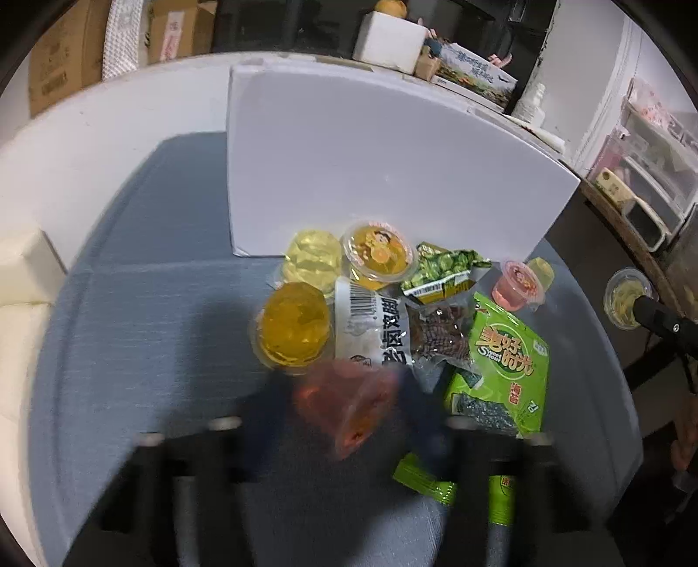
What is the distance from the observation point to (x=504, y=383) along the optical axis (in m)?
0.137

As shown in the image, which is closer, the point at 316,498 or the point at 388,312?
the point at 316,498

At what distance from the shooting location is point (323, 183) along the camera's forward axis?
141 millimetres

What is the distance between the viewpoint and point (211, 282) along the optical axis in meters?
0.154

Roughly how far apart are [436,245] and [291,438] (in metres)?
0.171

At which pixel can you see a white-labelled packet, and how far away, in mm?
(375, 327), 143 mm

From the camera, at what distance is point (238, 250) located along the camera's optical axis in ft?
0.549

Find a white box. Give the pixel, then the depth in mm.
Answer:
(371, 175), 141 mm

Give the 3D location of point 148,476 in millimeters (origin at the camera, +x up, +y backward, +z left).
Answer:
(-48, -47, 54)

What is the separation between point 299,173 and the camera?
0.132 meters

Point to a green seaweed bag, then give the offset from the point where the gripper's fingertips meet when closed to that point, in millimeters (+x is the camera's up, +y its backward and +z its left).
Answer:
(502, 371), offset (-8, -11, -98)

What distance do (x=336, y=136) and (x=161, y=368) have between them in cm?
15.0

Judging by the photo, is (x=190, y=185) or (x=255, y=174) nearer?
(x=255, y=174)

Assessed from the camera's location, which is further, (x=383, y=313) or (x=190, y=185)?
(x=190, y=185)

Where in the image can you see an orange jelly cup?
(292, 334)

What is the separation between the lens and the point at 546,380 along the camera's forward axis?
14.1cm

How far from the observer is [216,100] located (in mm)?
278

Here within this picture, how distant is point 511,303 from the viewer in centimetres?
18.7

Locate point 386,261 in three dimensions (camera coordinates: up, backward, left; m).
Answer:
(0.024, -0.156, -0.025)

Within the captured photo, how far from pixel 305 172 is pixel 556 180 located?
203 millimetres

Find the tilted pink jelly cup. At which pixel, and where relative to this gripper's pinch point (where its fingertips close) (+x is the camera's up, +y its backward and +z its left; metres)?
(349, 406), offset (-0.005, 0.033, -0.002)

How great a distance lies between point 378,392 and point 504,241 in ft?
0.647
